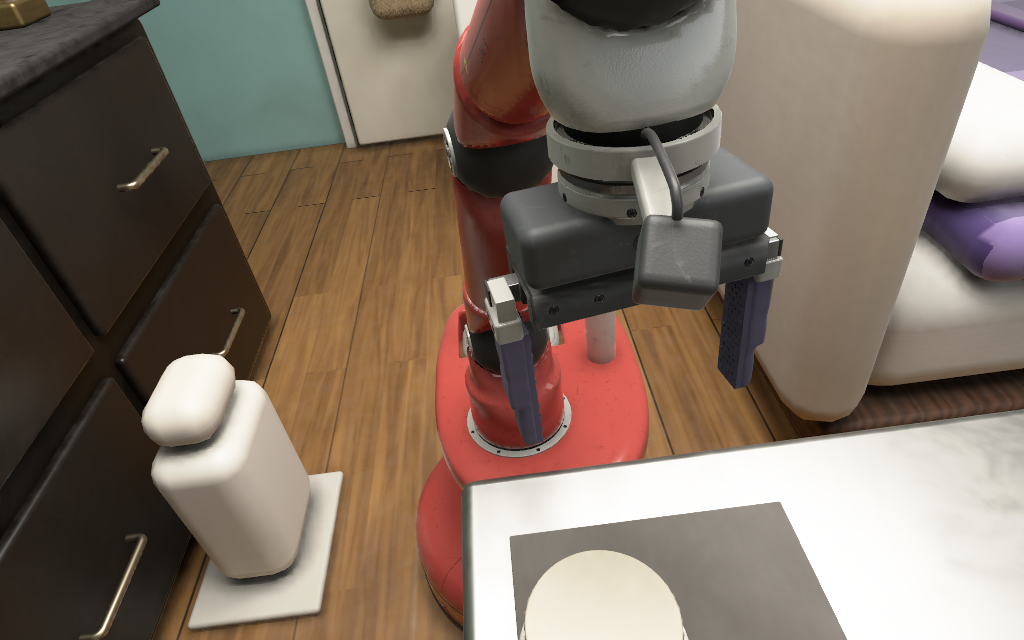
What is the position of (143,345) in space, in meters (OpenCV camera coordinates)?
(-0.764, 0.053, 1.294)

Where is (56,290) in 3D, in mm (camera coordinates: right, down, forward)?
(-802, -52, 1099)

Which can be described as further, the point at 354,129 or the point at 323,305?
the point at 354,129

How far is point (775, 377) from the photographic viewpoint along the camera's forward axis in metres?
1.262

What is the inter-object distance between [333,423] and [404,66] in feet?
6.223

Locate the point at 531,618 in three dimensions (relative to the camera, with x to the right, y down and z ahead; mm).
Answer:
(10, 147, 308)

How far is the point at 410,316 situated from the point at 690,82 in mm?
1816

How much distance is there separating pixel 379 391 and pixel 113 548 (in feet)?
2.429

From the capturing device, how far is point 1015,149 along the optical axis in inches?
41.28

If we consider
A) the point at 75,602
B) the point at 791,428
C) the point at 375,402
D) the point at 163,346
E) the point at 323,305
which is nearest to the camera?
the point at 75,602

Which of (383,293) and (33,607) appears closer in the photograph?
(33,607)

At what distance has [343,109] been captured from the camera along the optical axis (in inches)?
118.86

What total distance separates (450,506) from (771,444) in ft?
2.652

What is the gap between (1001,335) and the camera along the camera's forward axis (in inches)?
46.30

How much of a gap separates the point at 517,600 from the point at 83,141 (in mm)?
1236

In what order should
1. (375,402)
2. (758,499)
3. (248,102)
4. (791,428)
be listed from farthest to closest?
(248,102)
(375,402)
(791,428)
(758,499)

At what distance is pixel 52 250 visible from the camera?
107.2cm

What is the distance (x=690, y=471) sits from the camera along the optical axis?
52.1cm

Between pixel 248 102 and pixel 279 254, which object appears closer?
pixel 279 254

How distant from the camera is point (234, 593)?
129.0 cm

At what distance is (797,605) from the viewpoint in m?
0.416

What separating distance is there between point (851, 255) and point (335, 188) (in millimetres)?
2306

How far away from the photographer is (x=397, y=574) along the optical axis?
1.305 meters
